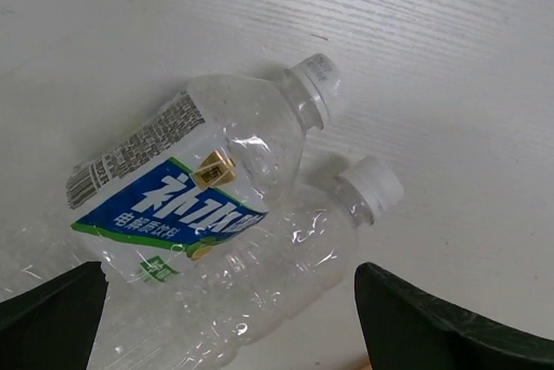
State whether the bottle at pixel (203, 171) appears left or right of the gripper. Going by the photo, left.
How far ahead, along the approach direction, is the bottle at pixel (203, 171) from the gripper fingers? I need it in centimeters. Around 3.8 cm to go.
